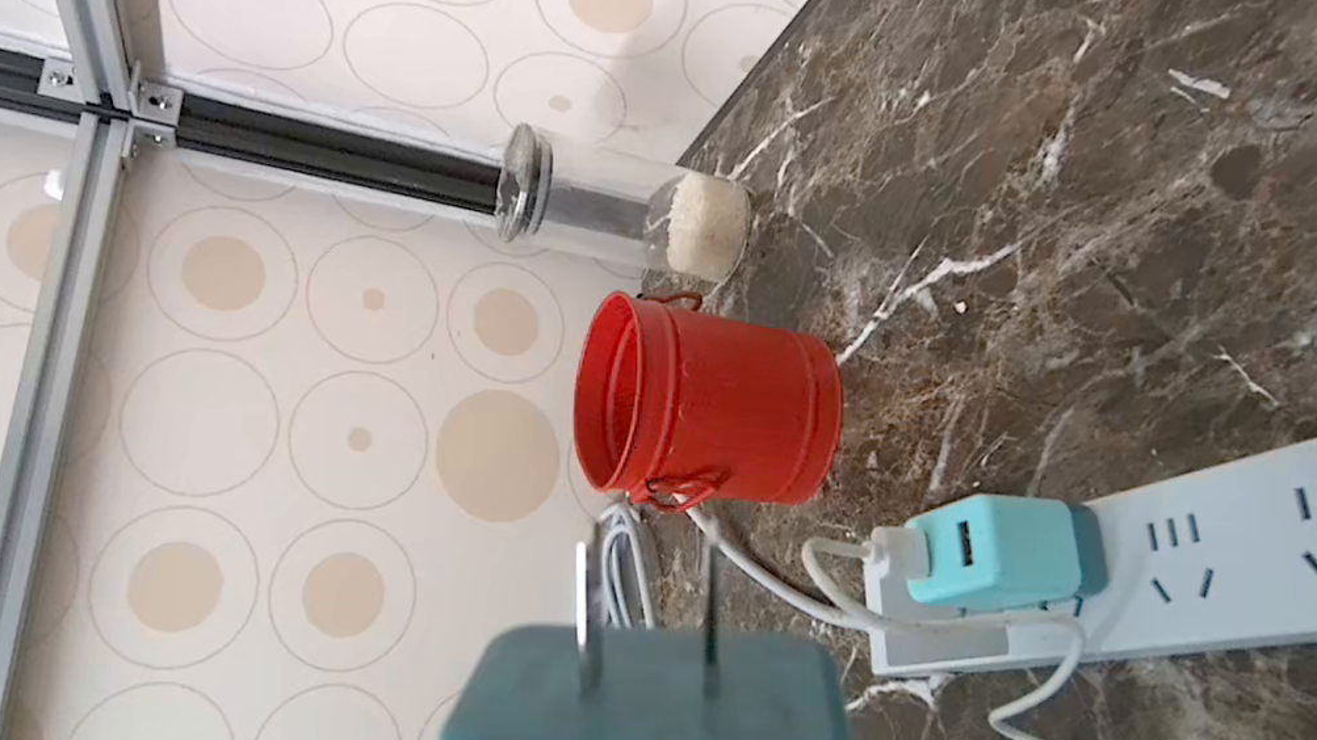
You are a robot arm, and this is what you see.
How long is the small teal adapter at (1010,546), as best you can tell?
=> 2.1 inches.
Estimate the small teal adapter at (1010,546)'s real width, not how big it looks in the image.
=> 1.2 inches.
